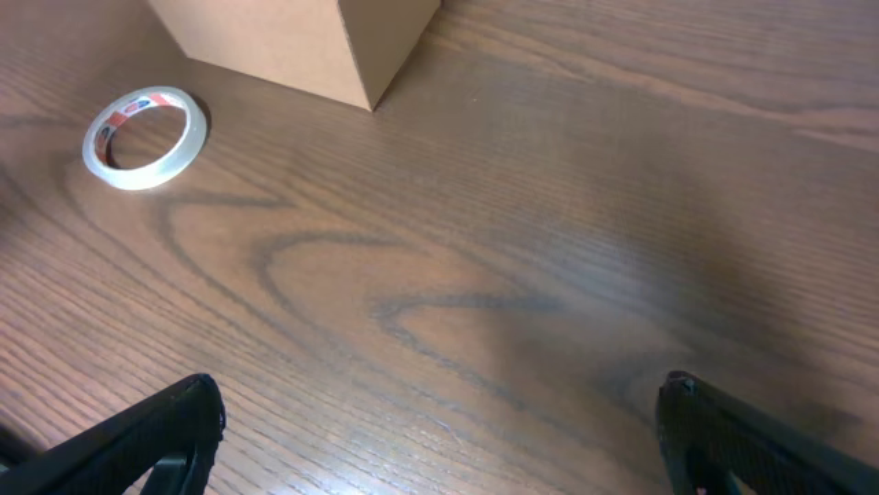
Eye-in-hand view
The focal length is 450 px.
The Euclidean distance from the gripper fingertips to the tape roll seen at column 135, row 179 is 0.337 metres.
